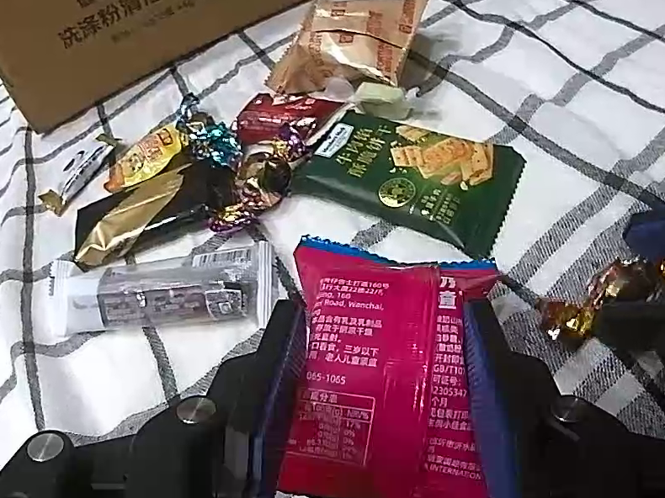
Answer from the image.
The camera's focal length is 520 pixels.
If a crop mistakenly cut the green cracker packet @ [440, 185] out of the photo, which half was kept, right or left?
Left

Reading the picture as a north-up map, is the pink packet @ [380, 428] further south than the green cracker packet @ [440, 185]?
Yes

If the camera fired its flash, would the pink packet @ [380, 428] catch more of that light than the green cracker packet @ [440, 185]?
Yes

Which side of centre, right or left, is the only one the green cracker packet @ [440, 185] is present in?
Right

